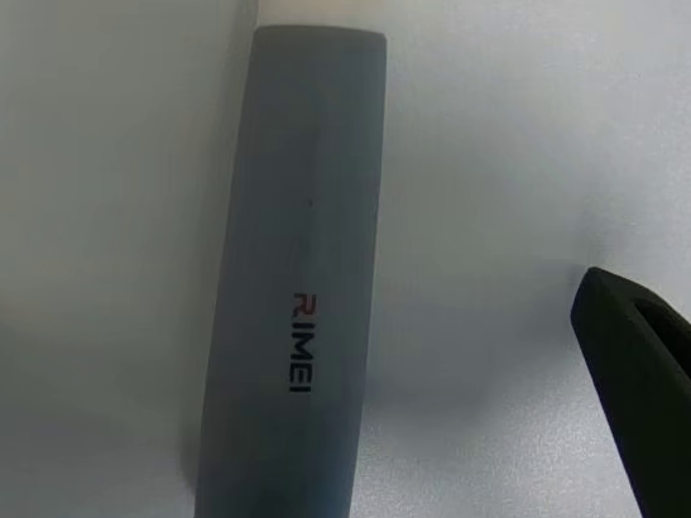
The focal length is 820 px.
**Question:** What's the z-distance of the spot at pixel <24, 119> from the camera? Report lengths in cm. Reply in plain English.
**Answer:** The depth at the spot at pixel <24, 119> is 13.5 centimetres.

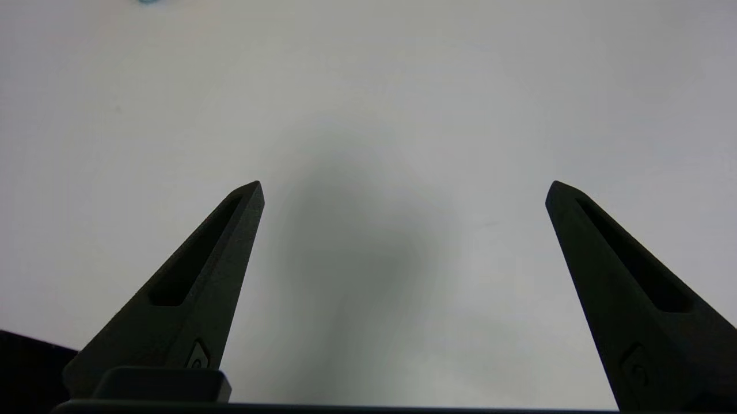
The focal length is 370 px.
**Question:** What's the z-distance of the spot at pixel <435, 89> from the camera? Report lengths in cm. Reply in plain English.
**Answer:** The depth at the spot at pixel <435, 89> is 35.1 centimetres.

